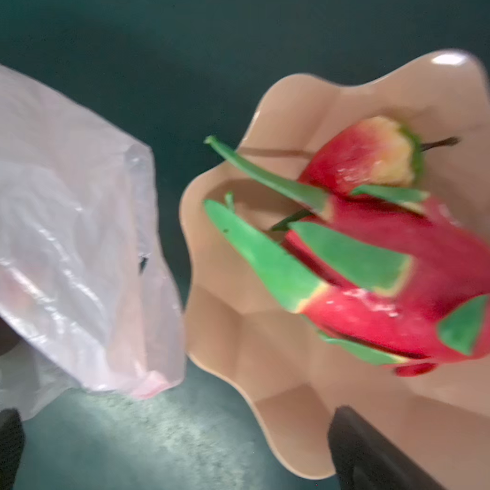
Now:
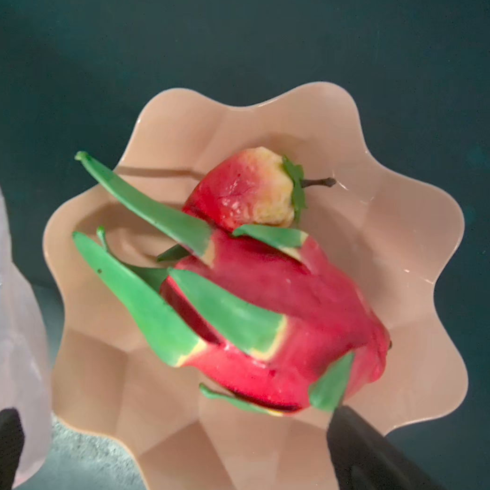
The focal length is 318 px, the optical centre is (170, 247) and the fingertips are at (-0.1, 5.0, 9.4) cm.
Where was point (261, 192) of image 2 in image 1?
[379, 154]
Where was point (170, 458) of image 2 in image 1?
[285, 410]
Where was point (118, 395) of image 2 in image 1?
[235, 349]
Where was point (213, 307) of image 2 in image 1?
[335, 251]
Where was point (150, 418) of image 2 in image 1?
[265, 373]
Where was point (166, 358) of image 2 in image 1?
[286, 304]
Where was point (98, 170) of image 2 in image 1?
[224, 149]
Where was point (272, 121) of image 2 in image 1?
[387, 96]
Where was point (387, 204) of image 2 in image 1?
out of view
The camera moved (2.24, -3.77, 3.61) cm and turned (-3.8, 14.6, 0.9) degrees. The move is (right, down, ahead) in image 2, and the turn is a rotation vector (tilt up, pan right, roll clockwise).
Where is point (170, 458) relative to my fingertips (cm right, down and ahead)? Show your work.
Match in image 1: (285, 410)
Lens distortion: small
With the camera's turn undone = (285, 410) rotated by (3.8, -14.6, -0.9) degrees = (199, 375)
Shift in y = 375 - 458 = -83 px
Pixels from centre = 375 - 247 = 128 px
Depth = (focal length · move down - pixels from centre · move ahead) / shift = (318 · (-3.77) - 128 · 3.61) / (-83) = (-1198.86 - 462.08) / (-83) = -1660.94 / (-83) = 20.0 cm
Right of the camera ≈ 0.0 cm
Down from the camera ≈ 12.5 cm
Offset = (right, down, depth) - fingertips = (0.0, 12.5, 20.0) - (-0.1, 5.0, 9.4) = (0.1, 7.5, 10.6) cm
Would the fingertips close on that exact spot? no
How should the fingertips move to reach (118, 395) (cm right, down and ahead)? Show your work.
Match in image 1: (235, 349)
Lens distortion: small
With the camera's turn undone = (235, 349) rotated by (3.8, -14.6, -0.9) degrees = (154, 324)
Shift in y = 324 - 395 = -71 px
Pixels from centre = 324 - 247 = 77 px
Depth = (focal length · move down - pixels from centre · move ahead) / shift = (318 · (-3.77) - 77 · 3.61) / (-71) = (-1198.86 - 277.97) / (-71) = -1476.83 / (-71) = 20.8 cm
Right of the camera ≈ -3.5 cm
Down from the camera ≈ 9.1 cm
Offset = (right, down, depth) - fingertips = (-3.5, 9.1, 20.8) - (-0.1, 5.0, 9.4) = (-3.4, 4.1, 11.4) cm
Would the fingertips close on that exact spot? no
